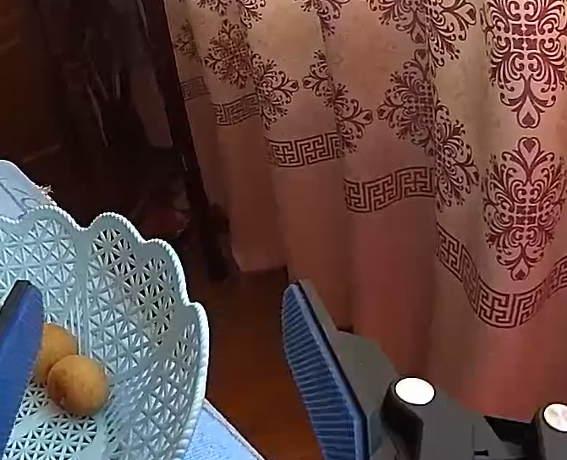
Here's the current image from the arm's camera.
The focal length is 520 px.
1. Estimate how far from the lens pixel [101, 388] is. In centimetres, please. Tell me briefly.
The camera sees pixel [101, 388] at a depth of 19.4cm.
2. I want to know how far pixel [224, 6] is from the camera. In centimetres, please. Tell me briefly.
Along the camera's viewing axis, pixel [224, 6] is 95.2cm out.
3. I'm trying to figure out if pixel [470, 118] or pixel [17, 201] is closer to the camera. Which? Tell me briefly.
Weighing pixel [470, 118] against pixel [17, 201] for camera distance, the nearer is pixel [17, 201].
